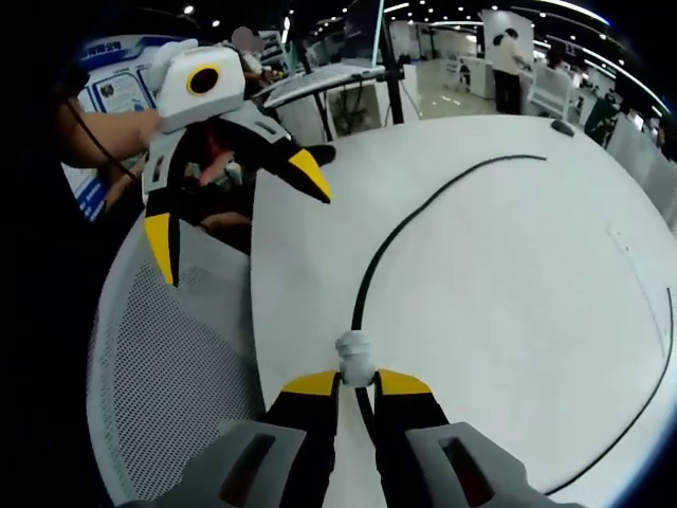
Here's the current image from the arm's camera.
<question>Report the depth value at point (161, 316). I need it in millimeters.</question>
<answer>The depth is 169 millimeters.</answer>
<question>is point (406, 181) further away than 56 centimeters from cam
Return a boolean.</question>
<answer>False</answer>
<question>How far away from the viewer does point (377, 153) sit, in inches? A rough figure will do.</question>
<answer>It's 15 inches away.</answer>
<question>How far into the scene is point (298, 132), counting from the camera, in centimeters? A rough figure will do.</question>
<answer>About 140 centimeters.</answer>
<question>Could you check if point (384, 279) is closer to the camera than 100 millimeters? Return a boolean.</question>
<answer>False</answer>
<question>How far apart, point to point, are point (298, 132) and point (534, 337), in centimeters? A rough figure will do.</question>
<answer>Around 170 centimeters, point to point.</answer>
